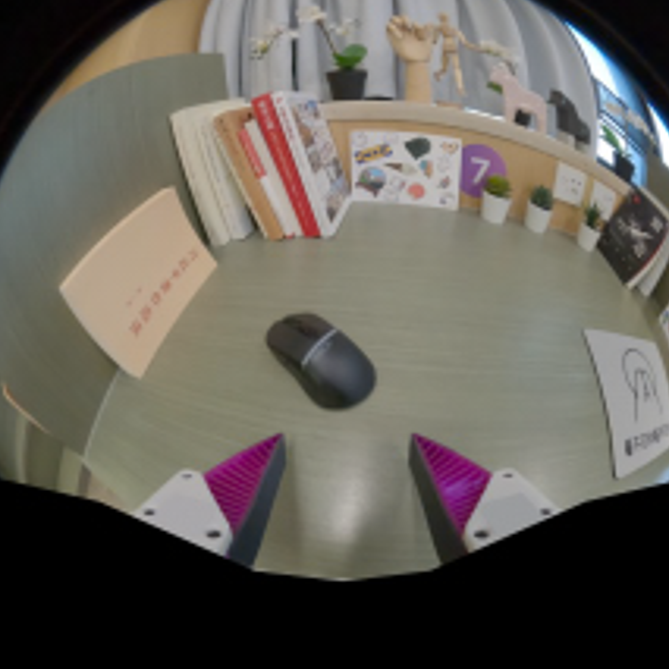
1. I wonder if the point at x=233, y=343 is further away from the camera than the point at x=309, y=277.
no
2. I wonder if the point at x=296, y=384 is further away from the camera than the point at x=306, y=544.
yes
3. I wonder if the point at x=340, y=183 is further away from the camera than the point at x=296, y=265.
yes
4. How far does the camera sit from the point at x=413, y=507?
approx. 16.3 centimeters
5. Estimate the true distance between the point at x=296, y=265 and the point at x=233, y=343.
approx. 14.3 centimeters
